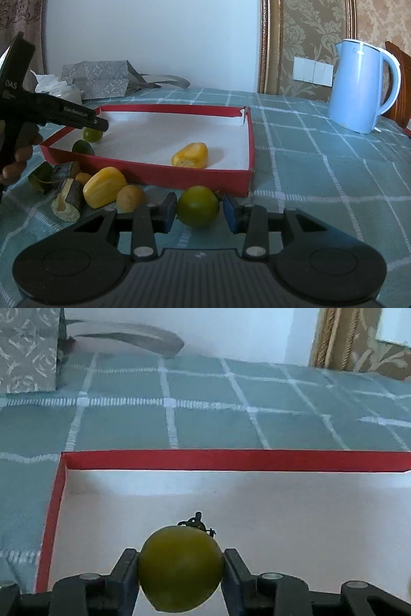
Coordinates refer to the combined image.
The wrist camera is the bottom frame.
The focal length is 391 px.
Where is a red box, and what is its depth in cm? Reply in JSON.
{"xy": [236, 460], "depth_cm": 28.8}
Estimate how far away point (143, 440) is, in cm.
35.3
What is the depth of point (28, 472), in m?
0.291
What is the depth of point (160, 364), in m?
0.516
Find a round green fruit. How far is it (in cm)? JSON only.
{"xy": [178, 574], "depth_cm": 13.2}
